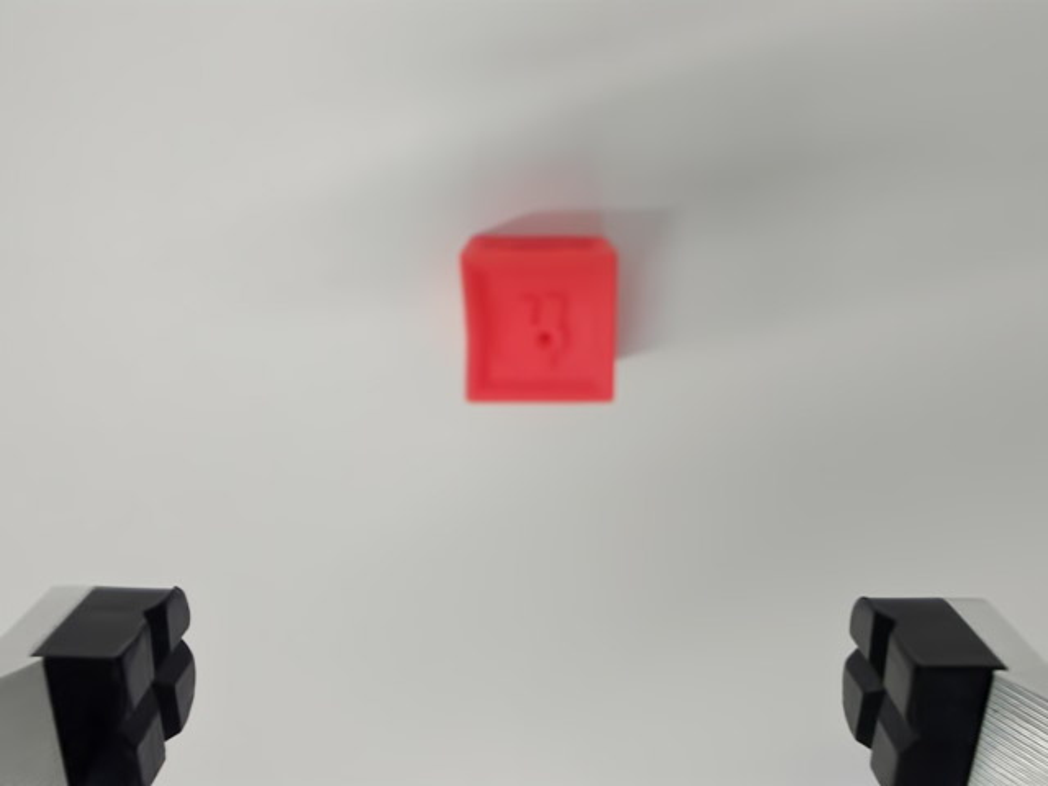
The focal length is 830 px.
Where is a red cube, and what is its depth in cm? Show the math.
Position in the image: (541, 293)
Edge pixels: (467, 318), (614, 318)
Size in the image = 614 - 467 = 147 px
Real size ≈ 5.2 cm
Distance = focal length · real size / size in the image = 830 · 5.2 / 147 = 29.4 cm
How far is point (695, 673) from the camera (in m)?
0.39
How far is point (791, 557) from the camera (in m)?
0.37
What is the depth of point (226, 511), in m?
0.37
